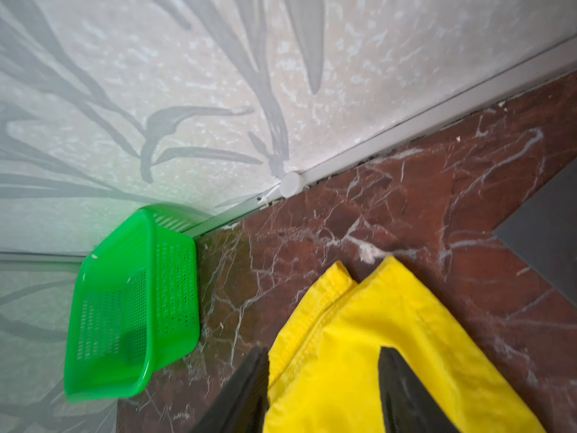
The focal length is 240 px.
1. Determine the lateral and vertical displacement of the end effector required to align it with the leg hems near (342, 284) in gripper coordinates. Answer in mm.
Right by 20 mm / down by 100 mm.
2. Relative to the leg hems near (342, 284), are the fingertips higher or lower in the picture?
Lower.
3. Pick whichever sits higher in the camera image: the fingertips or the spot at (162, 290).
The spot at (162, 290).
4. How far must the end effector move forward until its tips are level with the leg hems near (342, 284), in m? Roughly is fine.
0.15 m.
